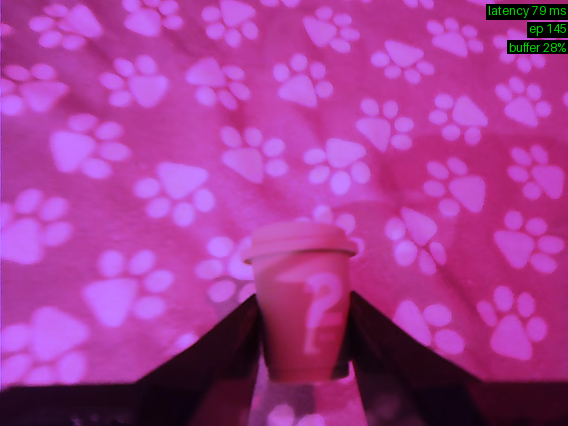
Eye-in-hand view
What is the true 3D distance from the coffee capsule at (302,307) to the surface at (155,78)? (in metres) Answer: around 0.149 m
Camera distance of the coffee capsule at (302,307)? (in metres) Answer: around 0.108 m
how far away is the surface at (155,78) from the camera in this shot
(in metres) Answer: around 0.201 m
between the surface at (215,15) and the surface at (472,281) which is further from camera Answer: the surface at (215,15)
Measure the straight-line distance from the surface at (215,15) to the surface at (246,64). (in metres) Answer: around 0.036 m
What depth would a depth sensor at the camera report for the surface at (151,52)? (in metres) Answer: around 0.206 m
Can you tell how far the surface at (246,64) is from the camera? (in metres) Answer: around 0.212 m
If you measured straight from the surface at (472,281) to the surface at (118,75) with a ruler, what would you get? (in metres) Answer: around 0.195 m
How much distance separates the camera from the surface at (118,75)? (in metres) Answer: around 0.199 m
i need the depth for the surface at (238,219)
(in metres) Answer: around 0.179 m
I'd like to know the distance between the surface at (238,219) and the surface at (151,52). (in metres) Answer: around 0.101 m
